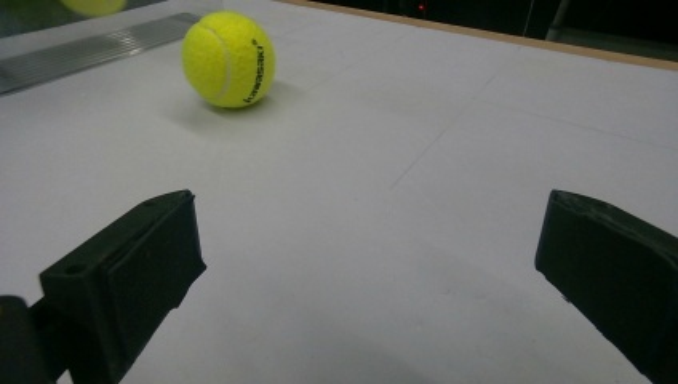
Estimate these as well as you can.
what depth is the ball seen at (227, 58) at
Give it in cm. 22.7 centimetres
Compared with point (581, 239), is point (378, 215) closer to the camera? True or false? false
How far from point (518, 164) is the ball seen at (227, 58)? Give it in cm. 19.7 centimetres
